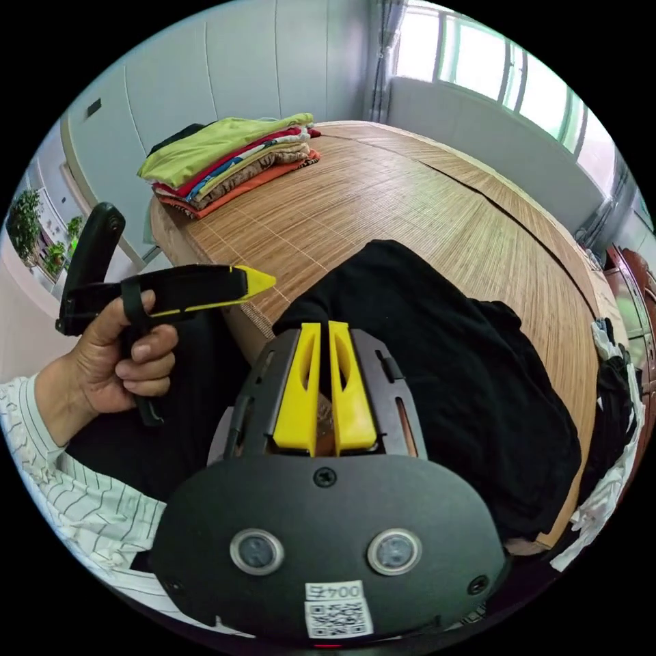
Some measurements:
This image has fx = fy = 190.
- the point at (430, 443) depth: 150mm
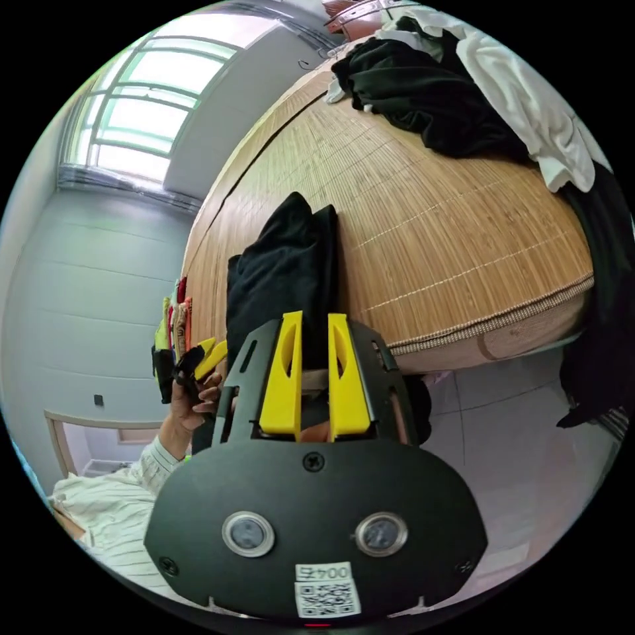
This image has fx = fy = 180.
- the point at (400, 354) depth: 147mm
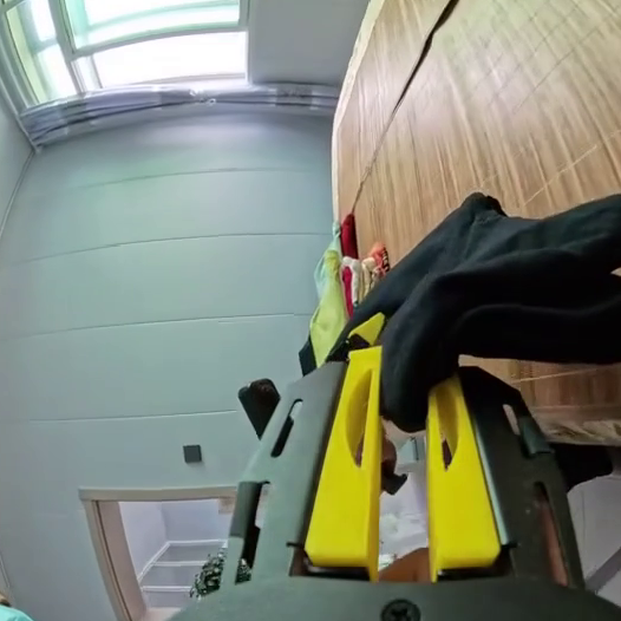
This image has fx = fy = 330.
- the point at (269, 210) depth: 2374mm
